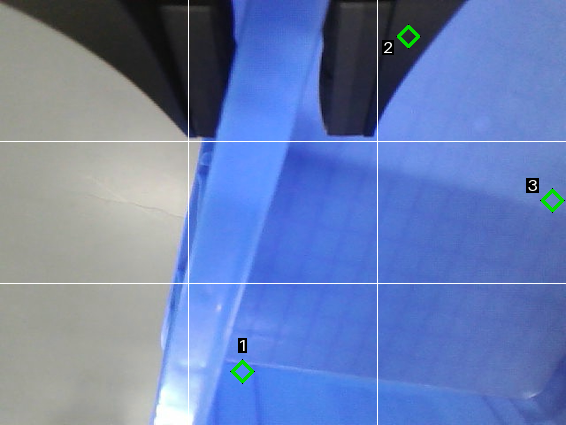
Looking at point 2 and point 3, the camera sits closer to point 2.
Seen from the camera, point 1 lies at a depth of 11.9 inches.
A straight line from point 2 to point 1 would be 10.5 inches long.
